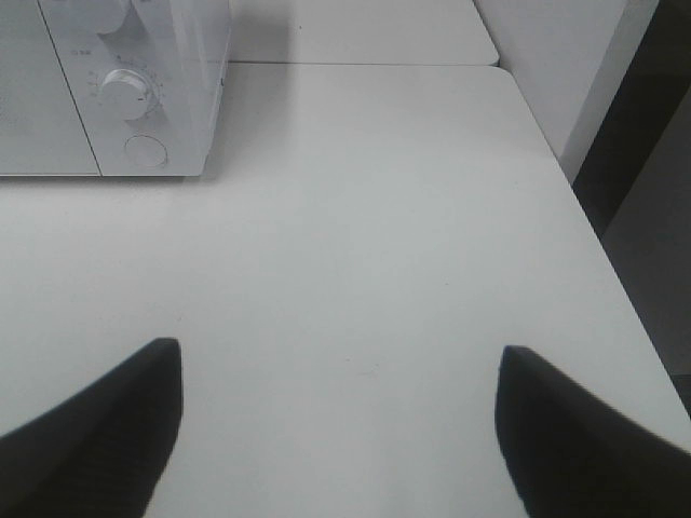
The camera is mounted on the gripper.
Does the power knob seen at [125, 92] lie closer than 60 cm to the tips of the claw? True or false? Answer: True
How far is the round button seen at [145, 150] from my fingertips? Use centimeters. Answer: Roughly 41.2 cm
